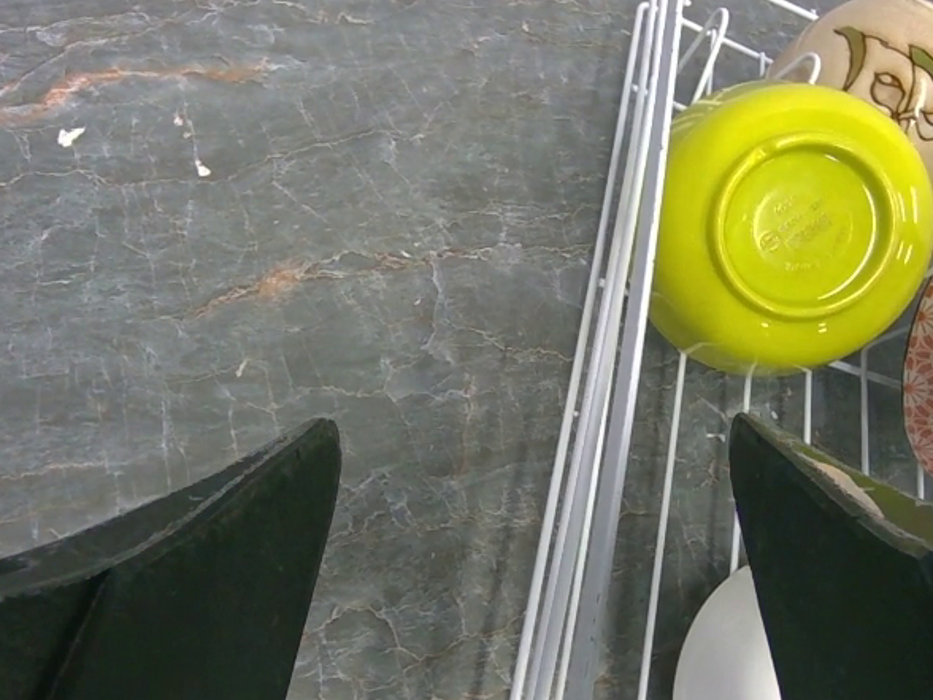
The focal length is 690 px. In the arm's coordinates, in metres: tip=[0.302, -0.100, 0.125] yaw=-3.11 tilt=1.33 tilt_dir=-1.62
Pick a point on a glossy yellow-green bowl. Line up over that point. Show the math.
Glossy yellow-green bowl: pixel (798, 203)
Spot straight below the gripper: (440, 526)
Gap right in the picture: about 0.092 m
Gap up in the picture: about 0.087 m
Picture right, in the arm's axes = (cos(yaw), sin(yaw)) = (cos(-3.11), sin(-3.11)) = (-1.000, -0.032)
Picture up, in the arm's axes = (-sin(yaw), cos(yaw)) = (0.032, -1.000)
Move = gap right * picture right + gap up * picture up = 0.092 * (-1.000, -0.032) + 0.087 * (0.032, -1.000) = (-0.089, -0.090) m
Target = tip + move = (0.302, -0.100) + (-0.089, -0.090) = (0.213, -0.190) m
Distance to move = sqrt((-0.089)^2 + (-0.090)^2) = 0.127 m
Lined up before the move (within 0.02 m)? 0.127 >= 0.02, so no
